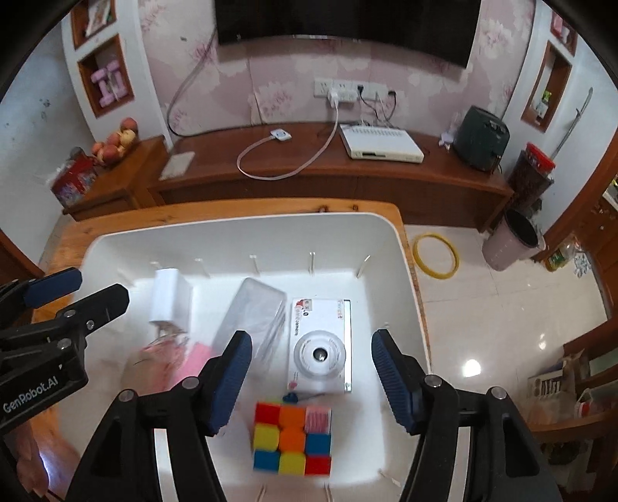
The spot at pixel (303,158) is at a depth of 81.9 cm.
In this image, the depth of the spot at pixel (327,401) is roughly 19.4 cm.
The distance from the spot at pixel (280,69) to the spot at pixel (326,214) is 98.8 cm.
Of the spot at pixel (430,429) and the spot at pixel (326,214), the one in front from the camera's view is the spot at pixel (430,429).
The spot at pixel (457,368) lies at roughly 80.1 cm from the camera.
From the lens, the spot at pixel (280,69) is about 72.8 cm away.
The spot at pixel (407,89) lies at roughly 80.0 cm from the camera.
